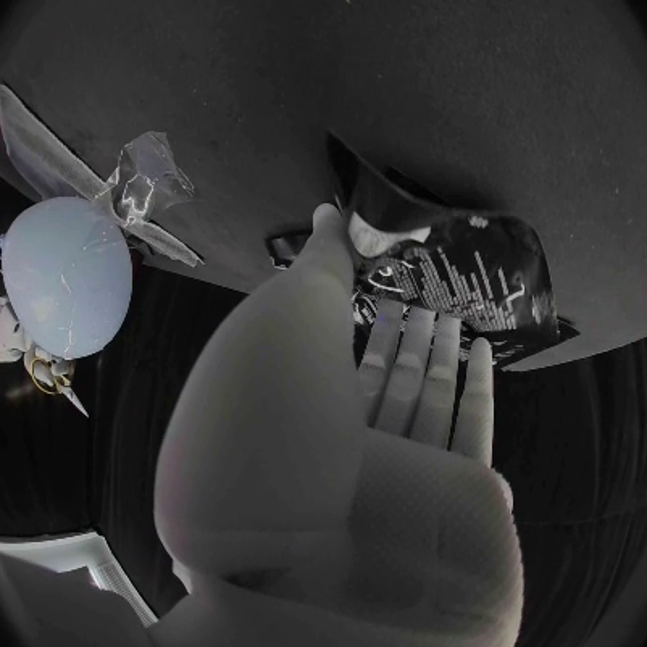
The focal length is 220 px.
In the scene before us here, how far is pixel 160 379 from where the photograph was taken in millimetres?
840

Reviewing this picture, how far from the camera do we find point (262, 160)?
0.100 metres

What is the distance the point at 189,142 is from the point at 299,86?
7.4 centimetres

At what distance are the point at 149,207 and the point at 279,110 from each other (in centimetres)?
16.8

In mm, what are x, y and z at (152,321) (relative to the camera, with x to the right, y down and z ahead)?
(-871, -4, 914)

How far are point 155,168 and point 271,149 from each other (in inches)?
3.86

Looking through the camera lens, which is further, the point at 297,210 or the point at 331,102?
the point at 297,210

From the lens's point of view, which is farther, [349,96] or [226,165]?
[226,165]

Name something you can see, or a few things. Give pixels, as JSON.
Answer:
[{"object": "packet", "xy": [473, 278]}]

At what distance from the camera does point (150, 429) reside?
2.636 ft

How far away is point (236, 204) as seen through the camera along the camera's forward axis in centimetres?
14.2

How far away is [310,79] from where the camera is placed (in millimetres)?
58

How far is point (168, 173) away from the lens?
4.64 inches

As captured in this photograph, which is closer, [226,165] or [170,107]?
[170,107]

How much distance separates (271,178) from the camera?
0.364 feet

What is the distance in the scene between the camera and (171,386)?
0.820 metres

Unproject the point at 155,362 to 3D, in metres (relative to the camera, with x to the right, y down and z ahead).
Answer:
(-0.806, 0.152, 0.864)

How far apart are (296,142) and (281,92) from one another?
22 millimetres
